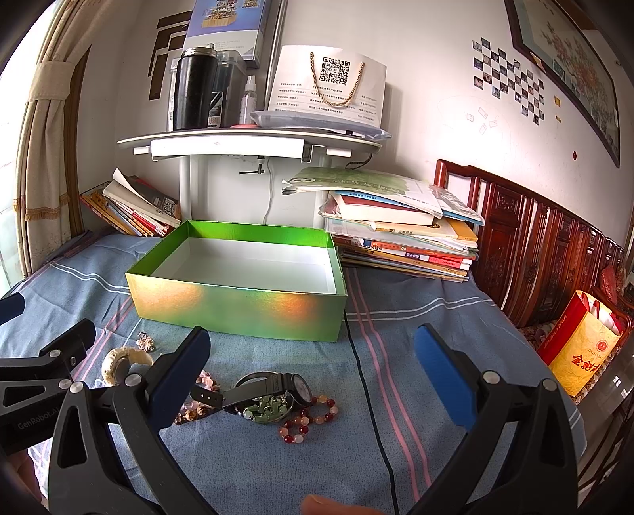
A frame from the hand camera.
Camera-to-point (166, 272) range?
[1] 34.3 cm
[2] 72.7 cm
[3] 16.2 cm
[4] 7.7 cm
[1]
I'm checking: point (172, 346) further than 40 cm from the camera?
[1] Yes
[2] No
[2]
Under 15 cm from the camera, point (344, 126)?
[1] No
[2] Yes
[1]
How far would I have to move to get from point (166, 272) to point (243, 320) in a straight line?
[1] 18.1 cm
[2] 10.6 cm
[1]
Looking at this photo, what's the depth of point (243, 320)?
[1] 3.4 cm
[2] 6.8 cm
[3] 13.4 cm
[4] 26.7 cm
[4]
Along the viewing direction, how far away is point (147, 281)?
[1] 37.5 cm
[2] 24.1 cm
[2]
